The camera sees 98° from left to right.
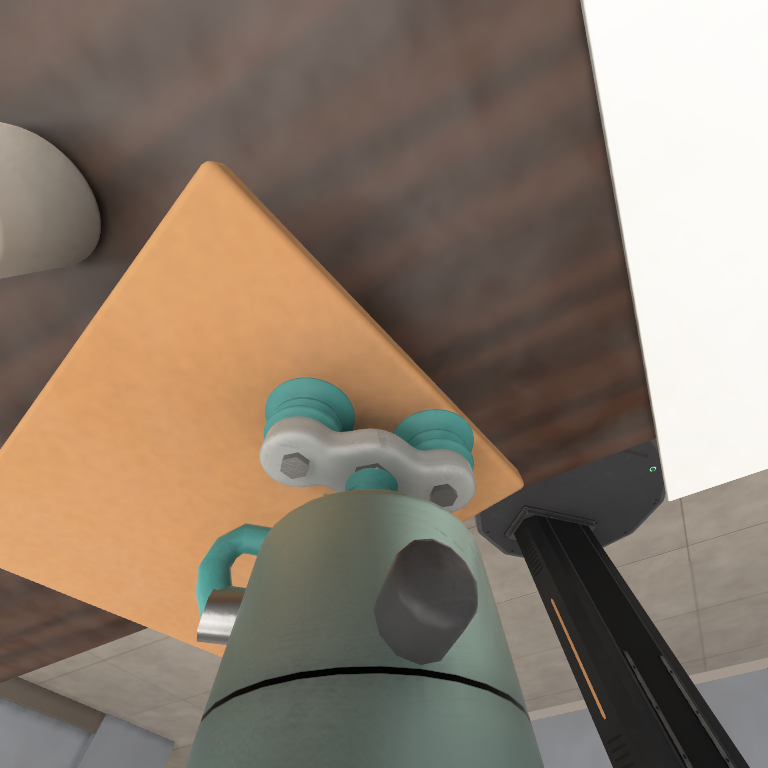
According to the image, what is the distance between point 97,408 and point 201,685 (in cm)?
281.4

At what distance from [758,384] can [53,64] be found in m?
0.419

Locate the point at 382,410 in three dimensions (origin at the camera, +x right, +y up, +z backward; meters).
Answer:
(-0.001, -0.010, -0.121)

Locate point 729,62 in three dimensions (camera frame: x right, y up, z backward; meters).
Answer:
(0.149, 0.138, -0.142)

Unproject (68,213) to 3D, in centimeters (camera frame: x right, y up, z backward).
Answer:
(-14.0, 7.6, -14.6)

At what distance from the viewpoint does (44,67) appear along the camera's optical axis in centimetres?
14.0

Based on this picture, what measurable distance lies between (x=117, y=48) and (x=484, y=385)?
241 millimetres

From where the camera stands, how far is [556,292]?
0.190 m

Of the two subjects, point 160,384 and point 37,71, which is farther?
point 37,71

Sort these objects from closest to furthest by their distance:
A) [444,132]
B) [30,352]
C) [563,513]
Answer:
[444,132] → [30,352] → [563,513]

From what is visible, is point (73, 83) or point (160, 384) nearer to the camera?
point (160, 384)

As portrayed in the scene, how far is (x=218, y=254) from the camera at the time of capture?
95mm

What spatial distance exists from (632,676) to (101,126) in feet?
3.384

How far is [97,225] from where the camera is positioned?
16.3 centimetres

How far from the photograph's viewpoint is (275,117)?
0.491 ft

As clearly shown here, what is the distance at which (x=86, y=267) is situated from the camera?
0.584 ft

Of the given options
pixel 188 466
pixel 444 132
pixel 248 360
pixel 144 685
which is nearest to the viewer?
pixel 248 360

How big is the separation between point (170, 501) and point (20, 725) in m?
3.217

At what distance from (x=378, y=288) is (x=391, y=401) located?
3.56 inches

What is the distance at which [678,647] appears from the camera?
1.915 meters

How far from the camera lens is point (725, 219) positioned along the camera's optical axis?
0.561 ft

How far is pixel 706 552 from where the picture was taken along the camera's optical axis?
150.1 cm

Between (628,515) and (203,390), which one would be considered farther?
(628,515)
